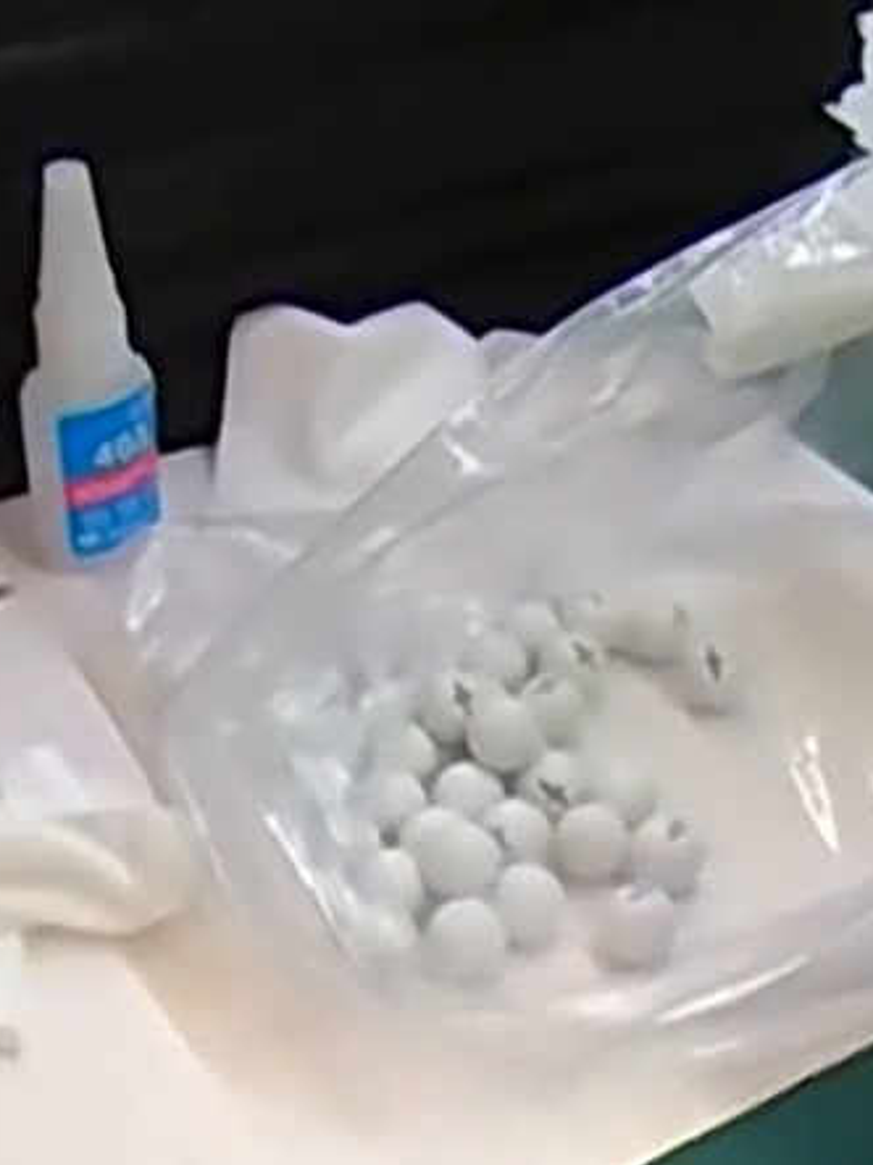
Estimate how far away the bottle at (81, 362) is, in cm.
51.4
